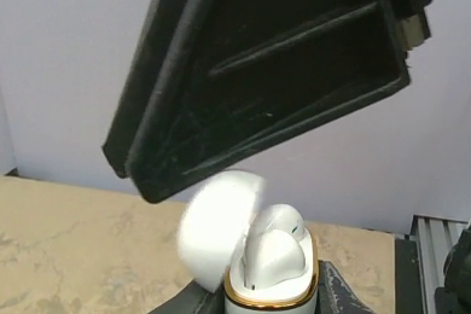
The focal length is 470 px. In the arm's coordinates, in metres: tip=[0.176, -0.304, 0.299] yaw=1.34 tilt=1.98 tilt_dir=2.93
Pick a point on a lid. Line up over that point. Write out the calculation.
Lid: pixel (217, 215)
Spot straight below the gripper: (273, 272)
Offset right in the picture ~ -0.013 m
Offset up in the picture ~ -0.025 m (measured in the arm's xy plane; from this camera angle, the point appears above the landing spot)
Picture right, in the arm's axes = (cos(yaw), sin(yaw)) = (cos(1.34), sin(1.34)) = (0.229, 0.973)
Picture up, in the arm's axes = (-sin(yaw), cos(yaw)) = (-0.973, 0.229)
Move = offset right * picture right + offset up * picture up = -0.013 * (0.229, 0.973) + (-0.025) * (-0.973, 0.229) = (0.021, -0.018) m
Goal = tip + move = (0.176, -0.304) + (0.021, -0.018) = (0.197, -0.322) m
Distance to move = sqrt(0.021**2 + (-0.018)**2) = 0.028 m
Lined up before the move (within 0.02 m)? 0.028 >= 0.02, so no
